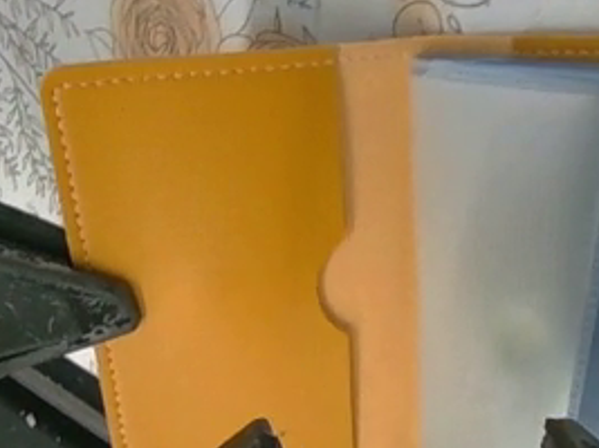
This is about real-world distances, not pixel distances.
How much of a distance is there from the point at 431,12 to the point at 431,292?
2.37 inches

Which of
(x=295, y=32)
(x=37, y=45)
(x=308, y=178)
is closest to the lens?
(x=308, y=178)

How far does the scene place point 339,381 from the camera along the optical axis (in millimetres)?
220

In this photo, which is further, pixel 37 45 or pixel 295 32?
pixel 37 45

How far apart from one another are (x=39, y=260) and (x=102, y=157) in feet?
0.081

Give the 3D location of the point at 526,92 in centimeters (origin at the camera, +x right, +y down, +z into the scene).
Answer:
(4.1, -2.3, 17.4)

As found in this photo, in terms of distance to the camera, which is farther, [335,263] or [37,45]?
[37,45]

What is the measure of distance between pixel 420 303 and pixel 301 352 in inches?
1.15

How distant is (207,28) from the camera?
25.4 cm

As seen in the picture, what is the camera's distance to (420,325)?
21.2cm

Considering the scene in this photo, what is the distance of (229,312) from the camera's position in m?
0.215

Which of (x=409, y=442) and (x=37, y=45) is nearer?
(x=409, y=442)

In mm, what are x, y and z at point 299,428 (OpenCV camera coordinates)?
(0, 48, 223)

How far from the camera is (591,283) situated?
6.63 inches

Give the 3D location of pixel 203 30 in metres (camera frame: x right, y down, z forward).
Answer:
(-0.023, -0.048, 0.256)

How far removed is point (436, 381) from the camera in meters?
0.210

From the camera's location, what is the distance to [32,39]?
11.79 inches

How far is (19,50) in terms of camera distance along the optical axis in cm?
30.5

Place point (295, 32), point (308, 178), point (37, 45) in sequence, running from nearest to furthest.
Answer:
point (308, 178), point (295, 32), point (37, 45)

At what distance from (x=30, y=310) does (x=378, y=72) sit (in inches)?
3.43

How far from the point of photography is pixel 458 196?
19.3 cm
